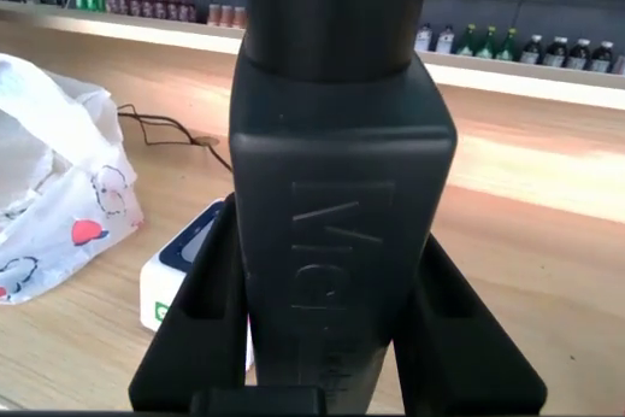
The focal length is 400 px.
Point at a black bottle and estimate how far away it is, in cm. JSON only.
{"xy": [342, 147], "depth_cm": 5.5}
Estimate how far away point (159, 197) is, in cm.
48.2
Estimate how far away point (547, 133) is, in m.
0.478
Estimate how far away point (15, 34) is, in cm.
73.0
